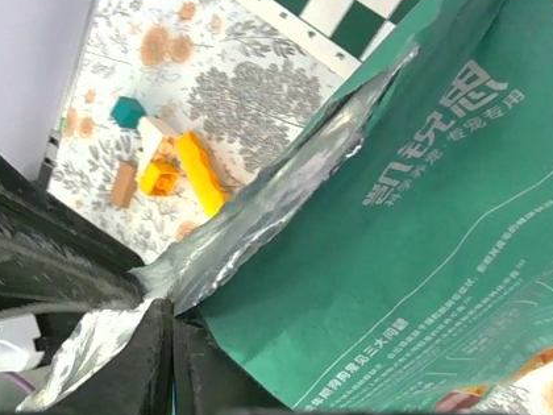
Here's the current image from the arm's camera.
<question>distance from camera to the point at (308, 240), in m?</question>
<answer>0.151</answer>
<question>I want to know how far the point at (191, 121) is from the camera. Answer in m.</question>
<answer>0.600</answer>
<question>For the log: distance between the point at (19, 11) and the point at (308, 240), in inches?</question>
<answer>27.5</answer>
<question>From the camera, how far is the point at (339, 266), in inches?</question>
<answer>6.2</answer>
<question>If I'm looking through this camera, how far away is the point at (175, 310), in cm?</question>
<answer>13.1</answer>
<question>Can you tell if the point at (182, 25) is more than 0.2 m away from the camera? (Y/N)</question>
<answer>Y</answer>
